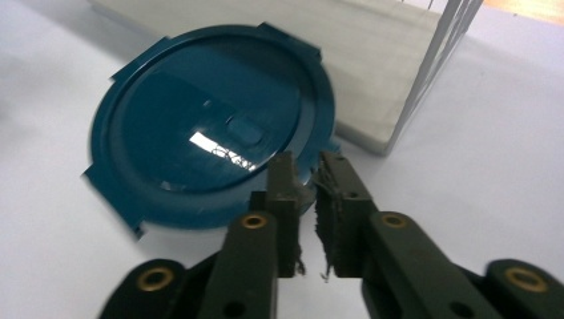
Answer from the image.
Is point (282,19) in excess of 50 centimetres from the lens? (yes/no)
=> no
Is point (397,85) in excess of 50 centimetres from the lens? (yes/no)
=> no
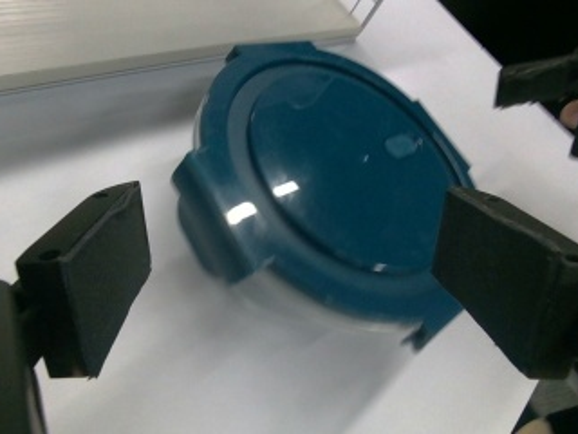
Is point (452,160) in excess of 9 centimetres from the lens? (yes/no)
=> yes
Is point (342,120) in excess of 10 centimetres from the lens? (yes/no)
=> yes
